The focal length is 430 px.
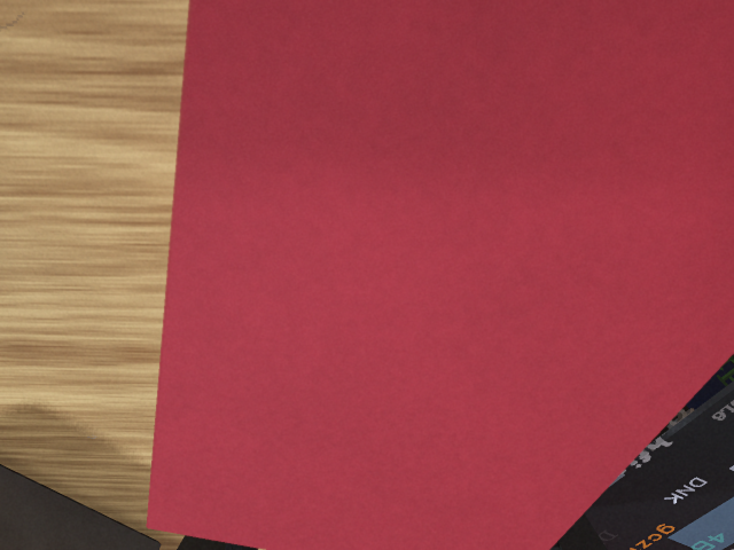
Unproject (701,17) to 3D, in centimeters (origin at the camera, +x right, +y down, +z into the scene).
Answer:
(1.8, -1.4, 2.3)

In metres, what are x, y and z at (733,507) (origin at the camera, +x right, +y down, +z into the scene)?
(0.089, 0.056, 0.104)

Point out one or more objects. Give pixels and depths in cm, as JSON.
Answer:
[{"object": "block", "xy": [437, 264], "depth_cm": 3.0}]

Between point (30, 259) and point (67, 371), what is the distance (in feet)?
0.113

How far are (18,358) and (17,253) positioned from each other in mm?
34

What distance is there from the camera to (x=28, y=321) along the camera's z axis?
0.108 meters

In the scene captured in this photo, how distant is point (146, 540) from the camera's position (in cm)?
15.2

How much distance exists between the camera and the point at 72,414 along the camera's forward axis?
124 millimetres

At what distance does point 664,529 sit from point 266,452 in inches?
4.71

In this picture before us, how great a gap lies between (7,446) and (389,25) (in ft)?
0.555

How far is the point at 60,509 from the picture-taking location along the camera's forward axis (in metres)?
0.139

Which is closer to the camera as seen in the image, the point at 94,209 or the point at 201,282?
the point at 201,282

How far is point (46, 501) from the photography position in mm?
138

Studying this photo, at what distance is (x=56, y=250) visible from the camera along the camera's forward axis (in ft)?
0.320

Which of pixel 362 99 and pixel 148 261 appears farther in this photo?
pixel 148 261

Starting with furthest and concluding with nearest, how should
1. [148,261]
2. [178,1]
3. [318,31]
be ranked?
1. [148,261]
2. [178,1]
3. [318,31]

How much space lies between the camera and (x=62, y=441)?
130 millimetres

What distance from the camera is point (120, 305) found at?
10.5 cm
